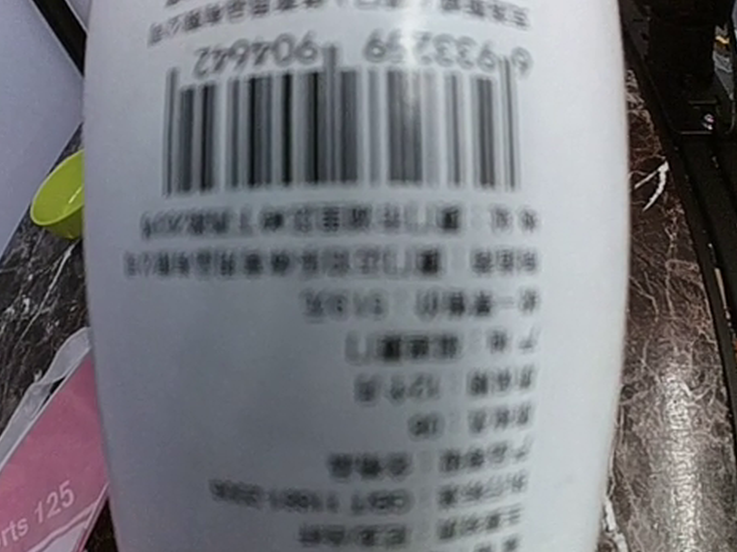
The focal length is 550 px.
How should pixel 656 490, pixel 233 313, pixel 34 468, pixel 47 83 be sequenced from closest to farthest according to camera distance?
pixel 233 313
pixel 656 490
pixel 34 468
pixel 47 83

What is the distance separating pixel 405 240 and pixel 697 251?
14.34 inches

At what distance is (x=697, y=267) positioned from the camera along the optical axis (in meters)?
0.324

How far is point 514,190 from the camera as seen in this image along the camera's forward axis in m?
0.048

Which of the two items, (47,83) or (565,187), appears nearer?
(565,187)

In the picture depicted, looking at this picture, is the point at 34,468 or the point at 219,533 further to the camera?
the point at 34,468

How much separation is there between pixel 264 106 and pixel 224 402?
2.6cm

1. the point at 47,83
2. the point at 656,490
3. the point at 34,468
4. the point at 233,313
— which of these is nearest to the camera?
the point at 233,313

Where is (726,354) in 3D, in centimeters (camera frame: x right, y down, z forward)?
(22.0, 4.5, 28.5)

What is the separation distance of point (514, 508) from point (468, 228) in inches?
1.07

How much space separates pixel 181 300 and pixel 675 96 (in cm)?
48.9

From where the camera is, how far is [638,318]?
316 millimetres

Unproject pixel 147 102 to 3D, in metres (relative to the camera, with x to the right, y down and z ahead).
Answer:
(-0.021, -0.017, 0.048)

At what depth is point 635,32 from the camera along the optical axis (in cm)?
48.2

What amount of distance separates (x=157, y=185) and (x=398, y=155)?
22 mm

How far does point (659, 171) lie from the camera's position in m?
0.379

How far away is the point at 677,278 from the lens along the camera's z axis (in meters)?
0.324

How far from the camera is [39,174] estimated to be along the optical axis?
65.7 cm

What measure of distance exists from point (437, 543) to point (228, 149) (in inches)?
1.58

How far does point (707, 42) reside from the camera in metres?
0.374

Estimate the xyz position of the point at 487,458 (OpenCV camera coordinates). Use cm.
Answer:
(1.1, 1.6, 4.7)

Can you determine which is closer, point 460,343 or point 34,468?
point 460,343

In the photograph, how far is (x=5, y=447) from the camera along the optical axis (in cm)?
37.9
